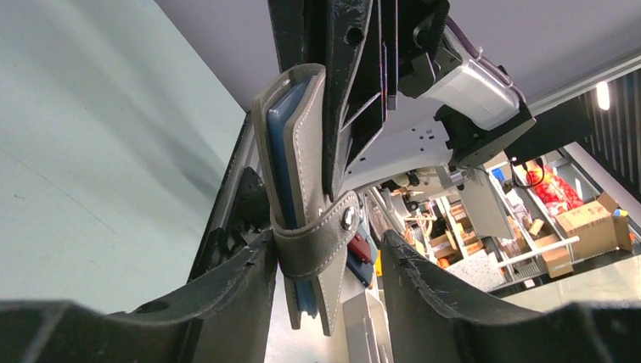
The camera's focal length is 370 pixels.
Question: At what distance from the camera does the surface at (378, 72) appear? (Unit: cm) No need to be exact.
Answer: 21

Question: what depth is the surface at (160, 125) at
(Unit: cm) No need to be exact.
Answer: 52

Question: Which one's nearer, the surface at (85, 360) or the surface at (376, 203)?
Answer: surface at (85, 360)

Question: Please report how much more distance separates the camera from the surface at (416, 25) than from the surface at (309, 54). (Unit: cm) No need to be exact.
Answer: 10

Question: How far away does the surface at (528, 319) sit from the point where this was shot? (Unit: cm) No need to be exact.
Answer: 4

